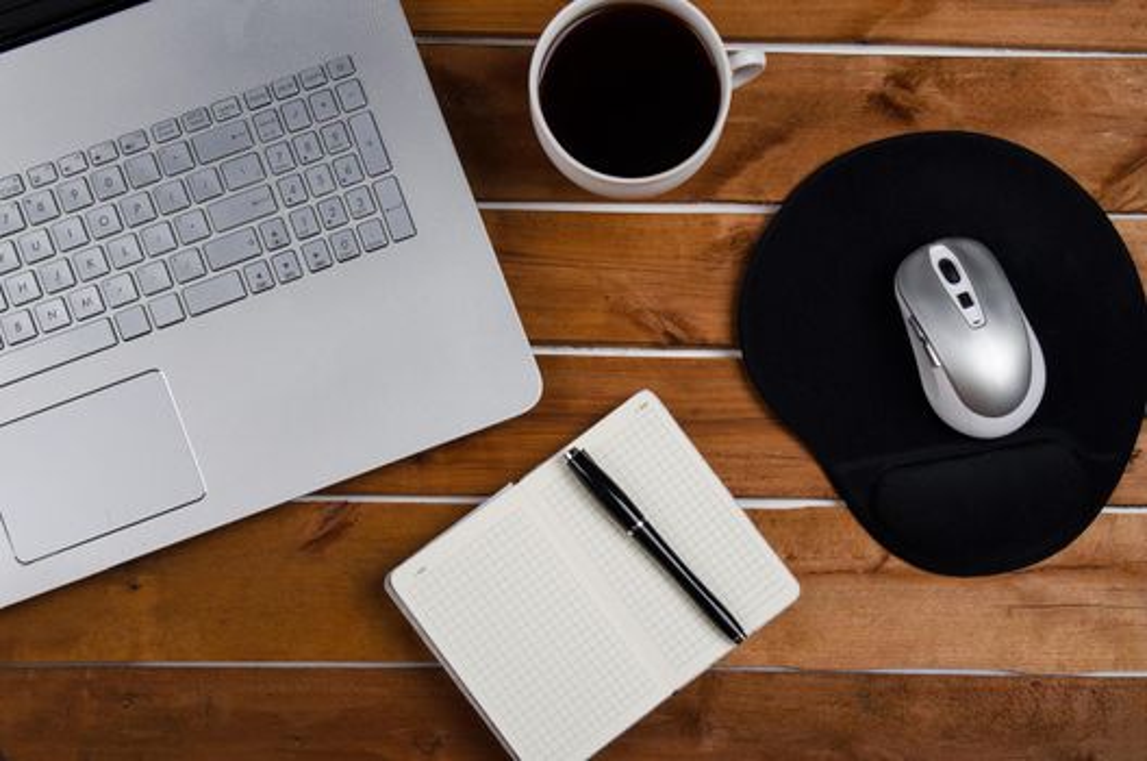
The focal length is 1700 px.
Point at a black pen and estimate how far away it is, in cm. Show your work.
Position in the image: (650, 540)
Edges: (570, 451), (744, 640)
Span in the image = sqrt((744 - 570)^2 + (640 - 451)^2) = 257 px
True span: about 13.7 cm
Depth = focal length * true span / span in the image = 1700 * 13.7 / 257 = 90.6 cm
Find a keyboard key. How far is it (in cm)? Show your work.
Position in the image: (242, 209)
Edges: (211, 220), (272, 198)
Span in the image = sqrt((272 - 211)^2 + (220 - 198)^2) = 65 px
True span: about 3.4 cm
Depth = focal length * true span / span in the image = 1700 * 3.4 / 65 = 88.9 cm
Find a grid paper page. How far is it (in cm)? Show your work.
Position in the image: (681, 525)
Edges: (589, 431), (750, 631)
Span in the image = sqrt((750 - 589)^2 + (631 - 431)^2) = 257 px
True span: about 13.9 cm
Depth = focal length * true span / span in the image = 1700 * 13.9 / 257 = 91.9 cm
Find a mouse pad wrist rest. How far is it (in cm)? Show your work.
Position in the image: (874, 368)
Edges: (848, 155), (1052, 551)
Span in the image = sqrt((1052 - 848)^2 + (551 - 155)^2) = 445 px
True span: about 24.4 cm
Depth = focal length * true span / span in the image = 1700 * 24.4 / 445 = 93.2 cm
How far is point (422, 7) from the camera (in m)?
0.933
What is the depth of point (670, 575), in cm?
91.2
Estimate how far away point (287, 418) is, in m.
0.897
